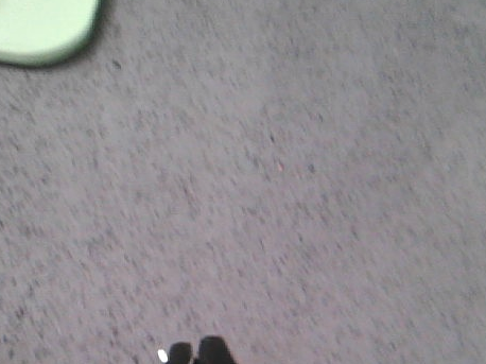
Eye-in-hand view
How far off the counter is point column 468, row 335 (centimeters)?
roughly 0.0 cm
